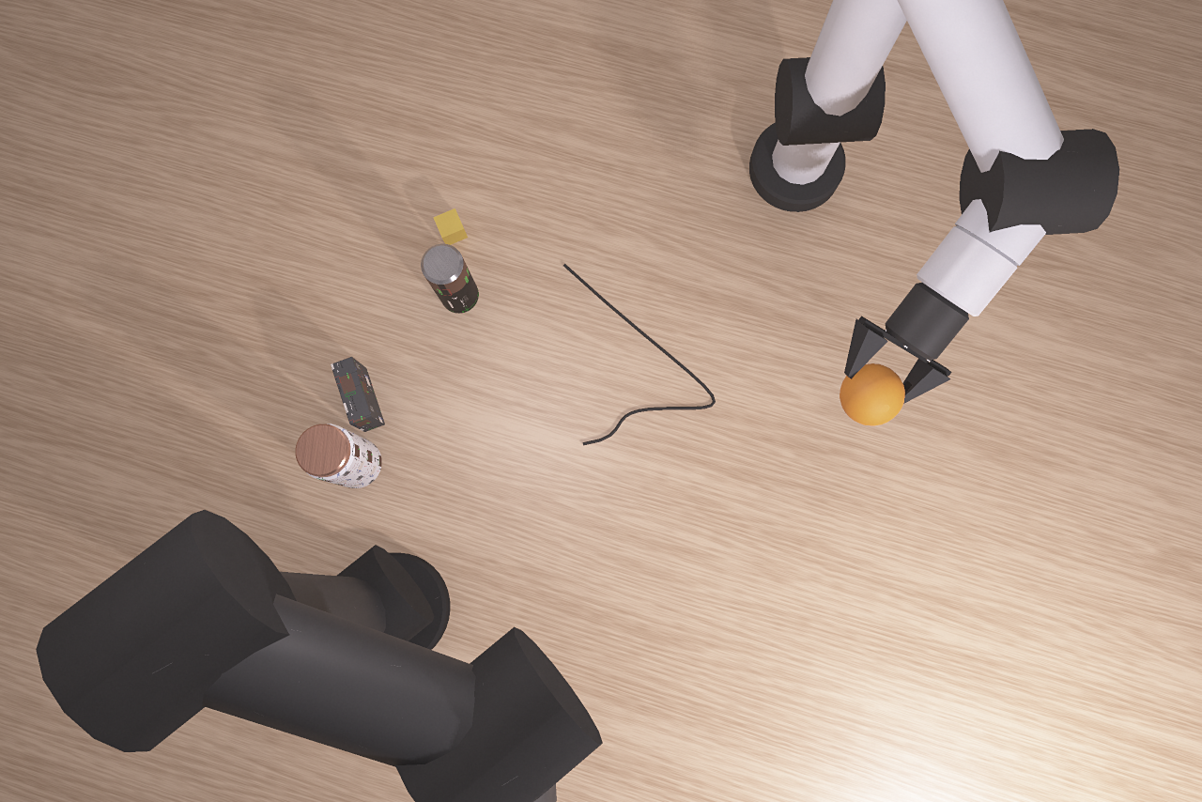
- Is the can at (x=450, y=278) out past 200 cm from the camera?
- no
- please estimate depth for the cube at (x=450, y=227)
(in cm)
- approx. 116.3 cm
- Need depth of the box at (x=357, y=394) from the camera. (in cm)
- approx. 108.4 cm
